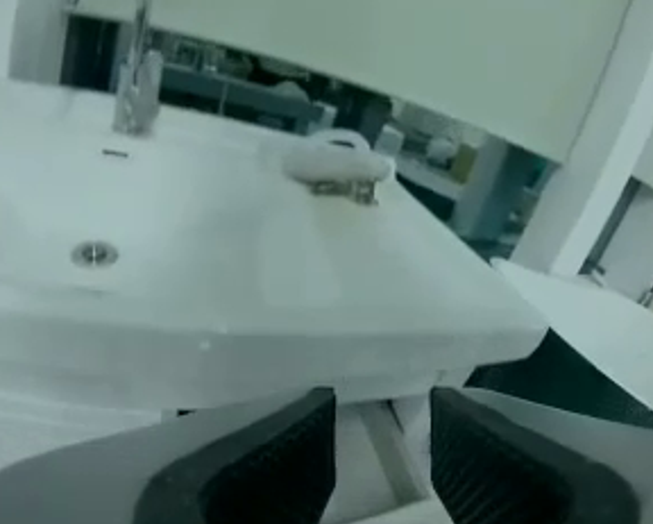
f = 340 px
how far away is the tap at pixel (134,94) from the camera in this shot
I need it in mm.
Roughly 455 millimetres from the viewpoint.
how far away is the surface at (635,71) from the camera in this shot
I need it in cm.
Roughly 77.2 centimetres.
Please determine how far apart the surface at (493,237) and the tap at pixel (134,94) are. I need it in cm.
I'd say 163.3 centimetres.
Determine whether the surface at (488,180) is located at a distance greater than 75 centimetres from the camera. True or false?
True
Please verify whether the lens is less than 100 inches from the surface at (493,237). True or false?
True
